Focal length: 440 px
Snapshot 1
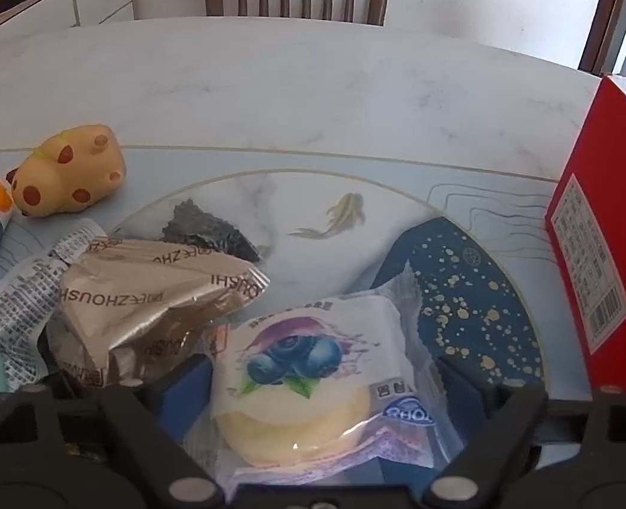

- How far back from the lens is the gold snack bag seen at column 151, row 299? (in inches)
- 6.1 inches
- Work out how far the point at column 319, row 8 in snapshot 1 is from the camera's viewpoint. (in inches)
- 39.6 inches
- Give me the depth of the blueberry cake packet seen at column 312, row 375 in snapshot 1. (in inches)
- 4.9 inches
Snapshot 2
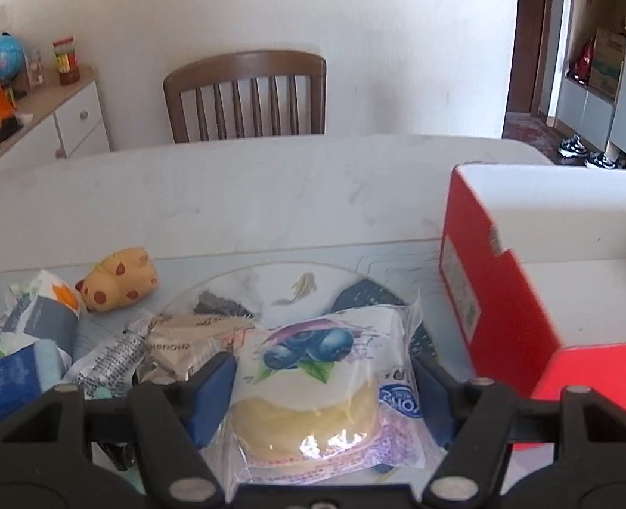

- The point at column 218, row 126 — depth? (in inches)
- 48.4 inches
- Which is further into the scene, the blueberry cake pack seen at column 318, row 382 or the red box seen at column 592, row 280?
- the red box
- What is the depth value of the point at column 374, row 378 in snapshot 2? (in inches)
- 4.7 inches
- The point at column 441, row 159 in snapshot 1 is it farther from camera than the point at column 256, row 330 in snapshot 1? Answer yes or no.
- yes
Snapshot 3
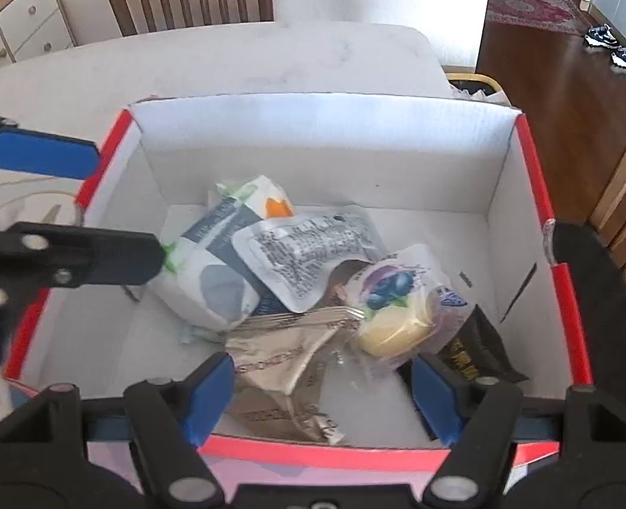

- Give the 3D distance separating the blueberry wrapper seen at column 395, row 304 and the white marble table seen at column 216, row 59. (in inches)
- 16.0 inches
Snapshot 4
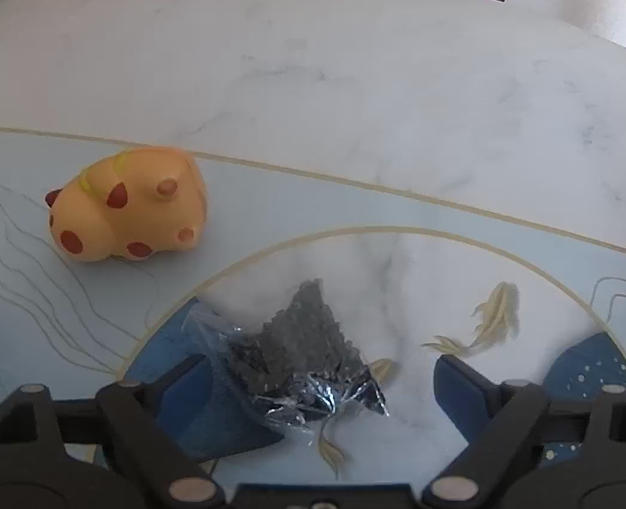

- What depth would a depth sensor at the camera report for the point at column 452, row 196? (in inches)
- 8.7 inches
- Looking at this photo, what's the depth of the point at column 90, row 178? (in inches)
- 6.7 inches
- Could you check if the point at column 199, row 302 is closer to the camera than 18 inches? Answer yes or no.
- yes
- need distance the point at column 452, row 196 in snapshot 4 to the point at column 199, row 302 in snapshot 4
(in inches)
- 5.4 inches
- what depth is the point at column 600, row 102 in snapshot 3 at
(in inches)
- 64.1 inches
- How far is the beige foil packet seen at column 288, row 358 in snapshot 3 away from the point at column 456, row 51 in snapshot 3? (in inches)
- 50.1 inches
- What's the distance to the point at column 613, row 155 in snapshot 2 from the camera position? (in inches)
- 86.8 inches
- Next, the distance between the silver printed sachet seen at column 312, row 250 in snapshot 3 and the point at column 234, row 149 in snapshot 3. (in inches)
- 3.8 inches
